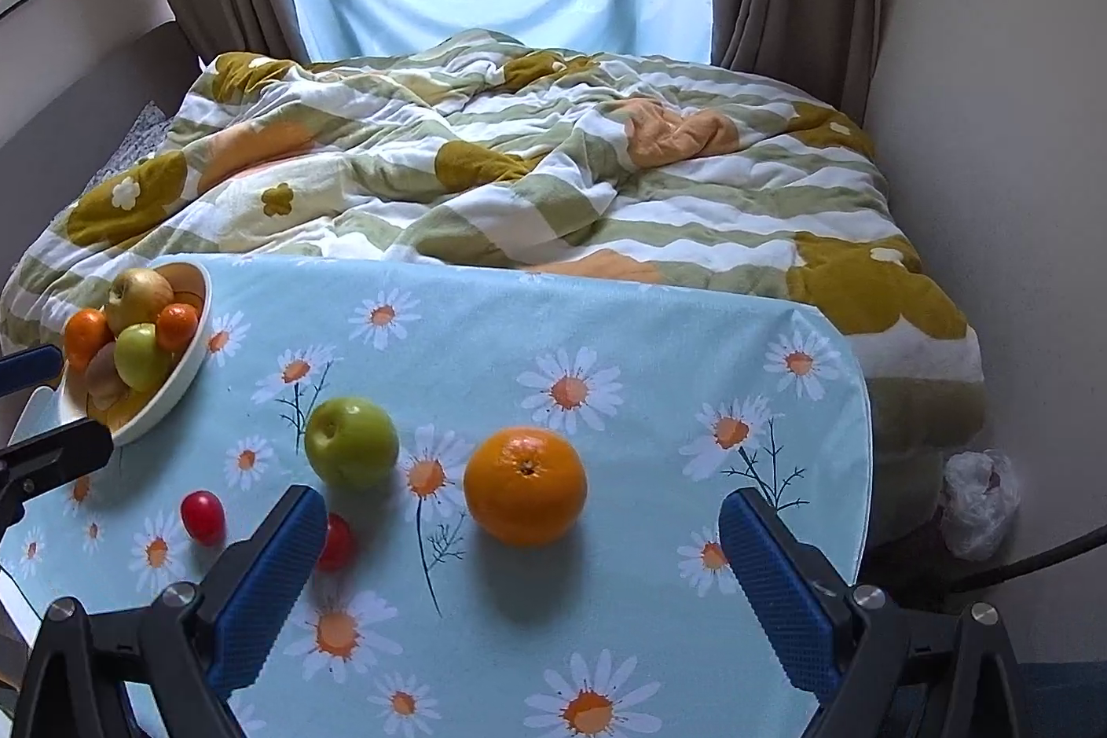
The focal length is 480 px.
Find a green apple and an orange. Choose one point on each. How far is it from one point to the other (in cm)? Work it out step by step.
Green apple: at (350, 437), depth ≈ 23.0 cm
Orange: at (524, 486), depth ≈ 20.6 cm
Difference in the image plane ≈ 8.8 cm
Depth difference = 23.0 - 20.6 = 2.4 cm
Distance = √(difference in the image plane² + depth difference²) = √(8.8² + 2.4²) = 9.1 cm
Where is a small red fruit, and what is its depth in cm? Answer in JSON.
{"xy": [201, 508], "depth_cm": 23.6}
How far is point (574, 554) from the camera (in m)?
0.230
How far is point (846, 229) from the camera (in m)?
0.534
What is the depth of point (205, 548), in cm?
24.3
